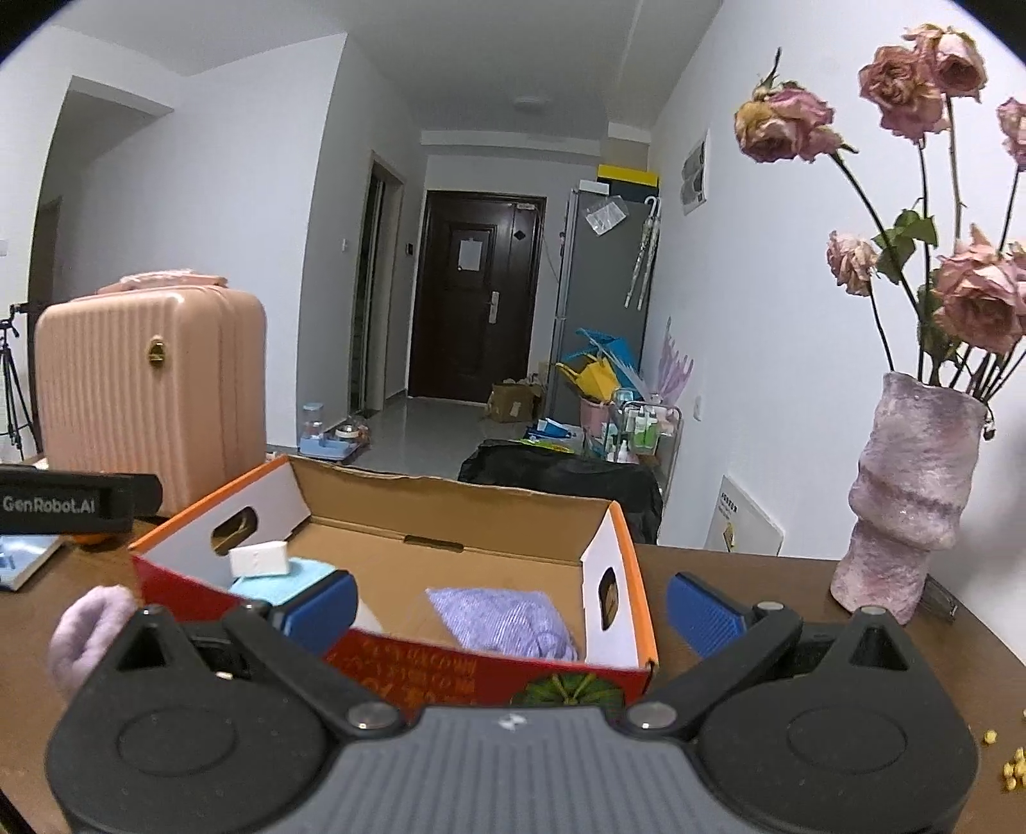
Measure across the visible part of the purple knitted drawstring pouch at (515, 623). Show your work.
Physical span ≈ 8.1 cm
Edges: (440, 618), (565, 627)
Span in pixels = √((565 - 440)² + (627 - 618)²) = 125 px
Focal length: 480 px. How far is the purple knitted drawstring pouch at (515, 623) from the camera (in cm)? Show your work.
Depth = focal length · physical span / span in pixels = 480 · 8.1 / 125 = 31.1 cm
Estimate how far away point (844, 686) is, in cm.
5.3
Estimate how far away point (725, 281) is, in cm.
148.8
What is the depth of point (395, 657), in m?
0.224
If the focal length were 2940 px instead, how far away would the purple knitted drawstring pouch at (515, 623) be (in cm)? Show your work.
Depth = focal length · physical span / span in pixels = 2940 · 8.1 / 125 = 190.5 cm
